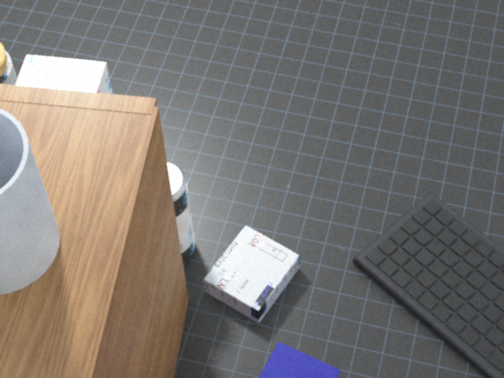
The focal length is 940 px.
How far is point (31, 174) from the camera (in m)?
0.61
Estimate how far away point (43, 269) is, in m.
0.67
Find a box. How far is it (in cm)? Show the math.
Location: (251, 273)
Edge pixels: (228, 305), (274, 241)
Size in the image = sqrt((274 - 228)^2 + (305 - 241)^2) = 79 px
True size: about 8.7 cm
Distance = focal length * true size / size in the image = 940 * 8.7 / 79 = 103.5 cm
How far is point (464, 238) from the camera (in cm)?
105.1
